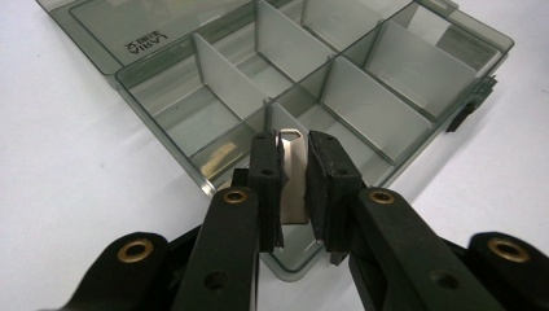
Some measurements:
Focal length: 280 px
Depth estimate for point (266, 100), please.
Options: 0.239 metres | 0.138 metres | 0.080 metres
0.138 metres
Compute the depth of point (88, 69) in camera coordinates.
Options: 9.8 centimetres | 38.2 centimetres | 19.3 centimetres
19.3 centimetres
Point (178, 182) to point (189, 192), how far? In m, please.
0.010 metres
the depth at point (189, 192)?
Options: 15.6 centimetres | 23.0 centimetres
15.6 centimetres
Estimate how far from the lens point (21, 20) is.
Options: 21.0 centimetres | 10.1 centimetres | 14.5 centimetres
21.0 centimetres
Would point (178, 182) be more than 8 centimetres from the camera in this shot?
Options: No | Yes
Yes
